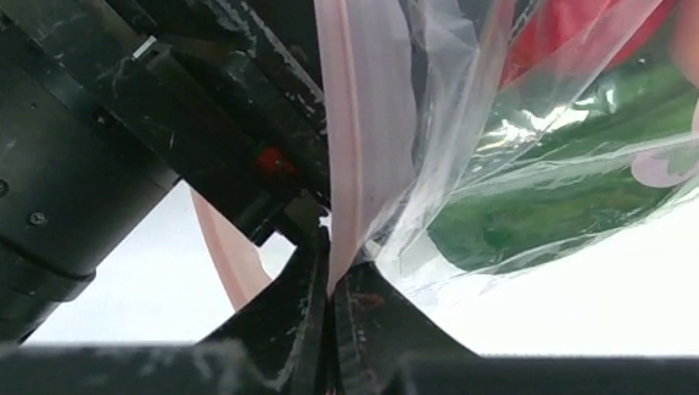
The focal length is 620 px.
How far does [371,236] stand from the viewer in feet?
0.389

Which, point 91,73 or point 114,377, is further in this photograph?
point 91,73

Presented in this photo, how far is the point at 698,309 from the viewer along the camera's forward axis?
27.4 centimetres

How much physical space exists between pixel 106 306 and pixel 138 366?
0.325 m

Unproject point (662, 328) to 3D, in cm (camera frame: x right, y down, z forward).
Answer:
(13.6, 5.6, 27.8)

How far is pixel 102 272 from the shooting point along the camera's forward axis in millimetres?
331

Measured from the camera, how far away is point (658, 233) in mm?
274

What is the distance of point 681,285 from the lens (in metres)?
0.275

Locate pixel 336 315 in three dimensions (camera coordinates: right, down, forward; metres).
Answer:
(-0.002, 0.017, 0.093)

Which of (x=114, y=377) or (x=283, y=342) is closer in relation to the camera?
(x=114, y=377)

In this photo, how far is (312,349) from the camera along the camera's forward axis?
79mm

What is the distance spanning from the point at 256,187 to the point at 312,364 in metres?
0.058

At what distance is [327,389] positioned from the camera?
3.39 inches

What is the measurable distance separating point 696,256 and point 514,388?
27.7 centimetres

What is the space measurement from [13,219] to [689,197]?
9.97 inches

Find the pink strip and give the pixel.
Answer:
(346, 102)

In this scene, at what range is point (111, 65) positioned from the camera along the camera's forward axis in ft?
0.367
